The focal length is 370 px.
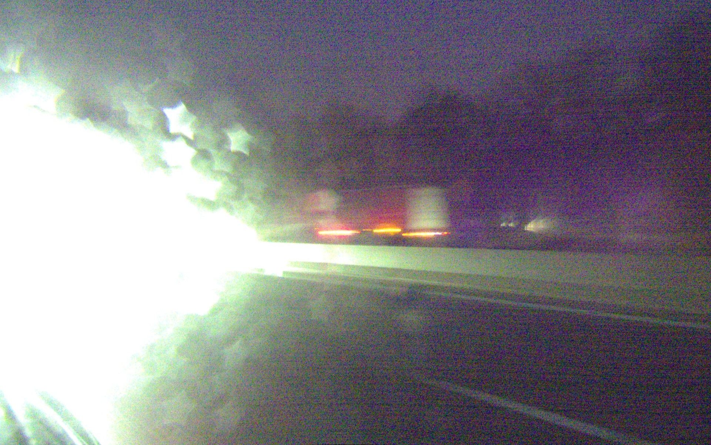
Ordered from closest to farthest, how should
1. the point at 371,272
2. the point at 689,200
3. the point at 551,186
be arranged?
the point at 371,272 → the point at 689,200 → the point at 551,186

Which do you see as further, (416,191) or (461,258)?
(416,191)

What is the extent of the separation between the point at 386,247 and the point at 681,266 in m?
6.30

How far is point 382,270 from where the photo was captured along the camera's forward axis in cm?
1041

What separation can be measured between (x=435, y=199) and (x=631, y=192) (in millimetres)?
20095

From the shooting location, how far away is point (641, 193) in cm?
2927

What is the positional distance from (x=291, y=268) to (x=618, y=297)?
9.40 meters

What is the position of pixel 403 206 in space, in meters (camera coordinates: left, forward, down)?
(-3.53, 24.55, -0.93)

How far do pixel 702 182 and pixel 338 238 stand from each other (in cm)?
3012

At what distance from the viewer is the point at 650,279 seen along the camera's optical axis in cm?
655

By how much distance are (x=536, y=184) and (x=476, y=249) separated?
35615 mm

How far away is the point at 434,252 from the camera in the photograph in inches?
375

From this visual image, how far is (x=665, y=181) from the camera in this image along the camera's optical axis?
28686mm

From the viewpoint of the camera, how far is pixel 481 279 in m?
8.55

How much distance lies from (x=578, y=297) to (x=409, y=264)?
400 cm

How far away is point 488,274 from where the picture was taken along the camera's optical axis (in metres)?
8.45

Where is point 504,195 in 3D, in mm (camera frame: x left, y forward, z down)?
(-15769, 37808, -2539)

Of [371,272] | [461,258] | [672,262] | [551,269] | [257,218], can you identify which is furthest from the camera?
[257,218]

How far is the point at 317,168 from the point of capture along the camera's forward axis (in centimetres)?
7180

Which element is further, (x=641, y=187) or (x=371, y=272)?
(x=641, y=187)

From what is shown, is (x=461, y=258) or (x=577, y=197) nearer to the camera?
(x=461, y=258)

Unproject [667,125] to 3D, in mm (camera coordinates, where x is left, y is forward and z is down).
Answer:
(-32385, 37737, -9482)

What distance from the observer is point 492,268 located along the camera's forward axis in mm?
8454
